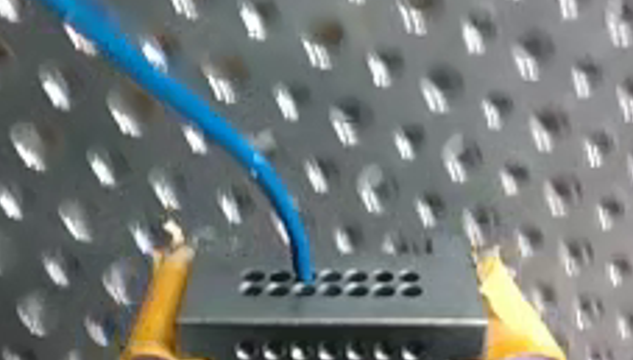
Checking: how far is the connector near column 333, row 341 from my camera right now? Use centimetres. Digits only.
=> 11.1
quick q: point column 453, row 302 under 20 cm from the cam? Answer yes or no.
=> yes
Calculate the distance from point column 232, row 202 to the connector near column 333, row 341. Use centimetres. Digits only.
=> 7.7
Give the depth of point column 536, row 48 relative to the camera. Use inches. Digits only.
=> 6.9
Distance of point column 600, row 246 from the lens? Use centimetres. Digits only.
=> 20.8
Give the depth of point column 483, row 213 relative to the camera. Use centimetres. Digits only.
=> 19.7
